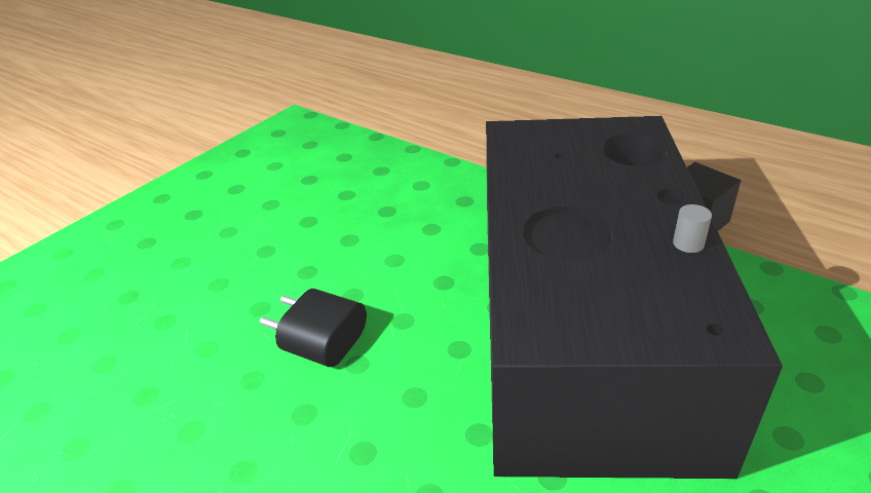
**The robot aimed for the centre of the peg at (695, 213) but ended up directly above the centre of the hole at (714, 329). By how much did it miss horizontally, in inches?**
2.1 inches

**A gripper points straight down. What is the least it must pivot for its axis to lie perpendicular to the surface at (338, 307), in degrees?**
2 deg

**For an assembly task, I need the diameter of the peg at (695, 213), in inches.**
0.5 inches

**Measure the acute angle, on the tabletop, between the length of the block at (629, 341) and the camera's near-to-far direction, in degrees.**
5 deg

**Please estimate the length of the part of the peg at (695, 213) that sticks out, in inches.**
0.7 inches

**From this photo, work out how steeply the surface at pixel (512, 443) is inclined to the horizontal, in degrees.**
90 deg

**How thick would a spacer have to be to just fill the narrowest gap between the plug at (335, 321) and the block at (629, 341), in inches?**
2.7 inches

